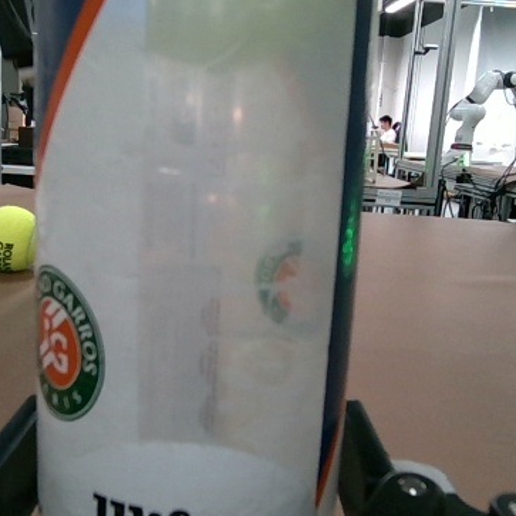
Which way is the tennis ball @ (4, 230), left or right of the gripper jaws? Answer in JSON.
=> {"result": "left"}
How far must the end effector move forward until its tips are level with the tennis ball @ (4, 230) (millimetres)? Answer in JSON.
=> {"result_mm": 387}
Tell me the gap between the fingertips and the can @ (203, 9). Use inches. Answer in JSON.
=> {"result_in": 4.9}
